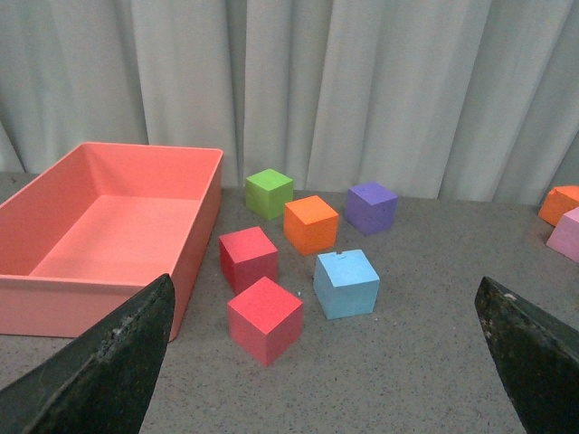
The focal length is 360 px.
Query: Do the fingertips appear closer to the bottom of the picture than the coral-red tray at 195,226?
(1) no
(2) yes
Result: (2) yes
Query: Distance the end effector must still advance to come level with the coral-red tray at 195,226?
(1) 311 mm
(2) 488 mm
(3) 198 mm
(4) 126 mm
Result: (1) 311 mm
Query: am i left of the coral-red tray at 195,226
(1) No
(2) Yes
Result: (1) No
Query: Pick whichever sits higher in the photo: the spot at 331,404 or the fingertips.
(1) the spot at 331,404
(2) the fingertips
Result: (2) the fingertips
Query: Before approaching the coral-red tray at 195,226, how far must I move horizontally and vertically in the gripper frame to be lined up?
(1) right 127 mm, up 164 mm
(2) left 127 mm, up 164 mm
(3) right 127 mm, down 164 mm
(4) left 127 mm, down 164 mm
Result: (4) left 127 mm, down 164 mm
